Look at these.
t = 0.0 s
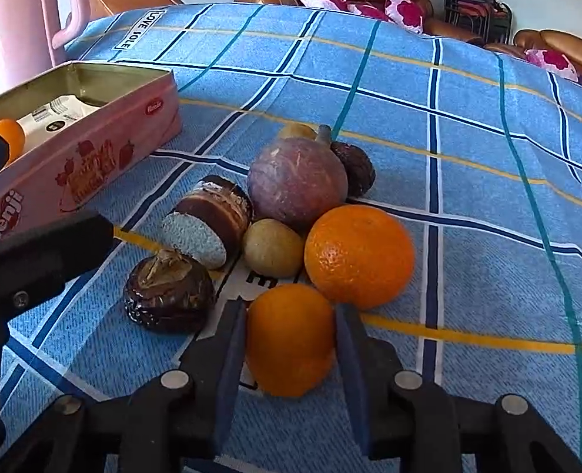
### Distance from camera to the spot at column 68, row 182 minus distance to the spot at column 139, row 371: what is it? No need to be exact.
53 mm.

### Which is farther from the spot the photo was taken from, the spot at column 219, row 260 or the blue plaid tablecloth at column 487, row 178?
The blue plaid tablecloth at column 487, row 178.

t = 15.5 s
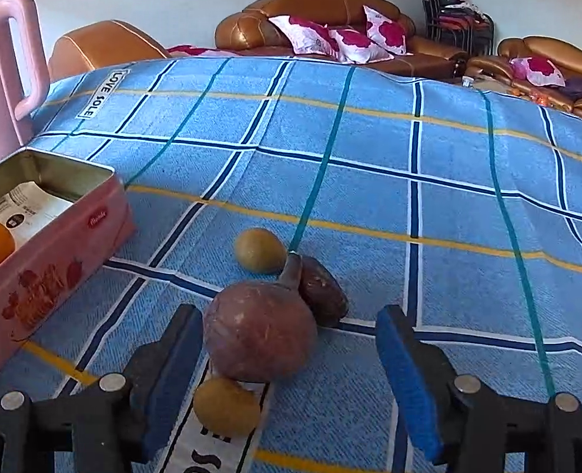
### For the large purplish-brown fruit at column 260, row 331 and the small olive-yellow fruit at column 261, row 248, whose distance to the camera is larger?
The small olive-yellow fruit.

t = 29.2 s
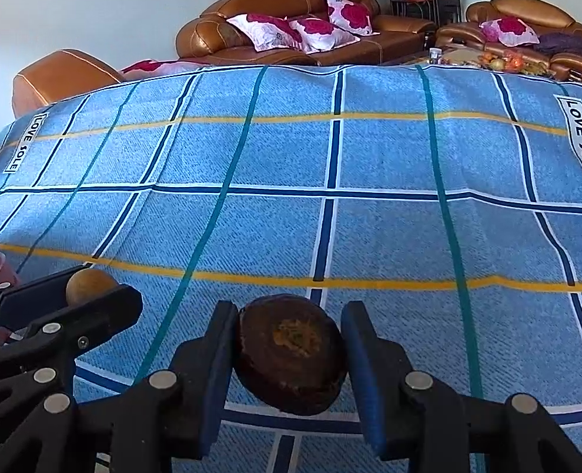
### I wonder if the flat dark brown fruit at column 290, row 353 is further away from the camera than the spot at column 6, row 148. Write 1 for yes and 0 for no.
0

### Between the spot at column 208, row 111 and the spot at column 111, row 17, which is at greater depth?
The spot at column 111, row 17.

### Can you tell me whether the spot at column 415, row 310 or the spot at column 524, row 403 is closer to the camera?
The spot at column 524, row 403.

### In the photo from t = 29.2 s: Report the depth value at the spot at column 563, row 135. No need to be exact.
240 mm.

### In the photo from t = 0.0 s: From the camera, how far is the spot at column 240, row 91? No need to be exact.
312 mm.

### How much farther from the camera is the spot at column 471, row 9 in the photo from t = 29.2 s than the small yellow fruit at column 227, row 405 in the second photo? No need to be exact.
2575 mm.

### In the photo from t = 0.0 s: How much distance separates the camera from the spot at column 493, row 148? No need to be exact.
268 mm.

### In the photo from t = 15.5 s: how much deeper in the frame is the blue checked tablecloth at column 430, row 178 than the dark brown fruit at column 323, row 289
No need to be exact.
121 mm.

